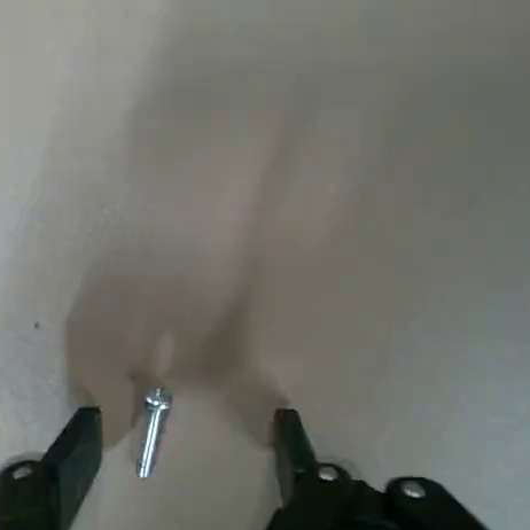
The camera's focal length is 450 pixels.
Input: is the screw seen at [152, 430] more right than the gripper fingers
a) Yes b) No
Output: b
